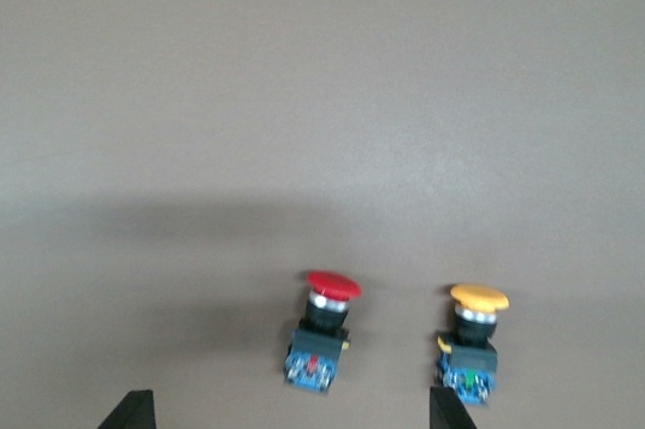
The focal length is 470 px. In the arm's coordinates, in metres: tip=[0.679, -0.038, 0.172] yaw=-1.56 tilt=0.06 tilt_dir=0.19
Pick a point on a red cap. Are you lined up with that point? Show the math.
Red cap: pixel (332, 285)
Going straight down, the gripper lands at: (307, 304)
Offset right in the picture ≈ 0.017 m
Offset up in the picture ≈ 0.013 m
Picture right, in the arm's axes = (cos(yaw), sin(yaw)) = (cos(-1.56), sin(-1.56)) = (0.011, -1.000)
Picture up, in the arm's axes = (-sin(yaw), cos(yaw)) = (1.000, 0.011)
Move = offset right × picture right + offset up × picture up = 0.017 × (0.011, -1.000) + 0.013 × (1.000, 0.011) = (0.013, -0.017) m
New position = tip + move = (0.679, -0.038) + (0.013, -0.017) = (0.692, -0.055) m
Length of the move = √(0.013² + (-0.017)²) = 0.021 m
Lined up (within 0.02 m)? 0.021 ≥ 0.02, so no
